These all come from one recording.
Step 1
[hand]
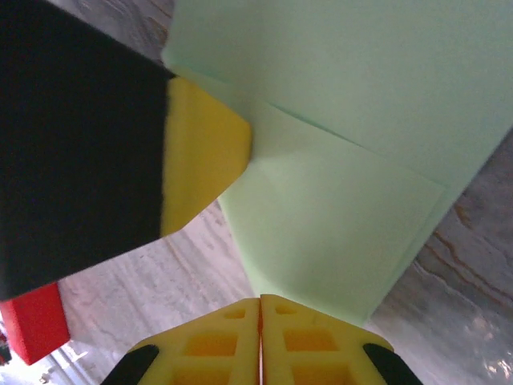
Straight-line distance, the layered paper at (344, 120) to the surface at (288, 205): 3.1 cm.
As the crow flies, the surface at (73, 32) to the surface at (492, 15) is 7.7 cm.
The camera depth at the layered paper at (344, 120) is 8.1 cm.
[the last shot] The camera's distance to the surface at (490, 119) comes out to 6.4 cm.
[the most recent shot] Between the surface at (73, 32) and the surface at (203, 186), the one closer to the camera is the surface at (73, 32).
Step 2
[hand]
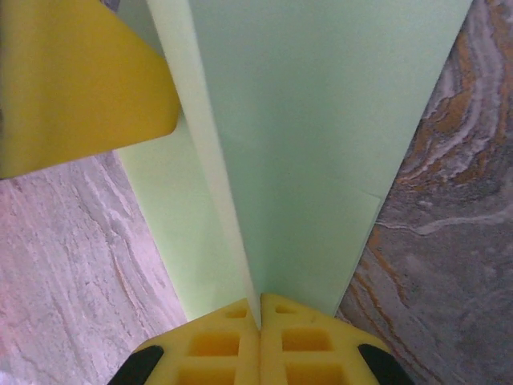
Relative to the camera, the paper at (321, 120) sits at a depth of 8.0 cm.
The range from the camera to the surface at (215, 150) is 9.7 cm.
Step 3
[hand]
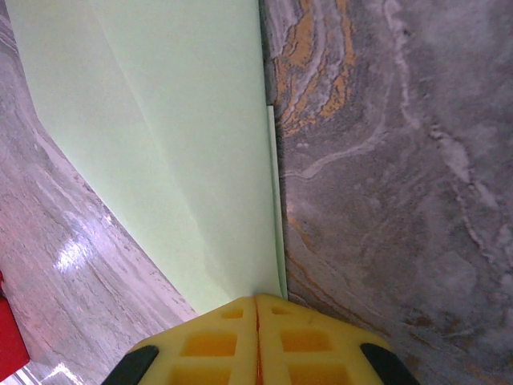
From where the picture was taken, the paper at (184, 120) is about 8.1 cm away.
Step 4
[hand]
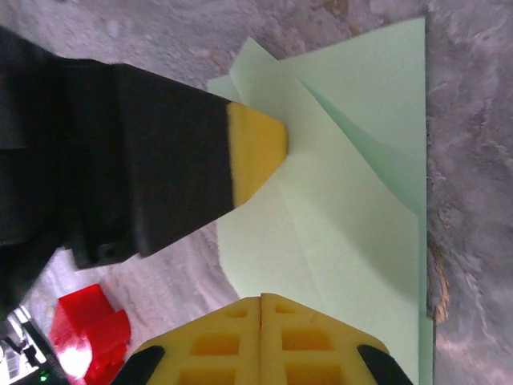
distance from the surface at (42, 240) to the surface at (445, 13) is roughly 13.6 cm
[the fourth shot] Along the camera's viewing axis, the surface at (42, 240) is 8.9 cm out.
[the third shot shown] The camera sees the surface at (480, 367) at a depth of 6.6 cm.
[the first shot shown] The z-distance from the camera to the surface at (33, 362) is 21.9 cm.
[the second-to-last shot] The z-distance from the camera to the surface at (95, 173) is 11.4 cm.
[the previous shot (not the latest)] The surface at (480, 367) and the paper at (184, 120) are 8.8 cm apart.
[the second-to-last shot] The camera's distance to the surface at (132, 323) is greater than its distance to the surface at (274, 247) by 5.8 cm.
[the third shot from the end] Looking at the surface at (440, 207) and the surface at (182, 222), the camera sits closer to the surface at (440, 207).
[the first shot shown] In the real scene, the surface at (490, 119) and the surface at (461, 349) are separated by 5.9 cm, point to point.
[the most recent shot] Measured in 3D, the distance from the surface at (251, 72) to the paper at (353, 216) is 7.6 cm.
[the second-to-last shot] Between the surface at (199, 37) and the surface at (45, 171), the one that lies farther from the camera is the surface at (45, 171).
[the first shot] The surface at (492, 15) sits 6.0 cm from the camera.
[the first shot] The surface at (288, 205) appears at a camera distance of 9.8 cm.
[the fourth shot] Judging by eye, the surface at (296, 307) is 8.1 cm from the camera.
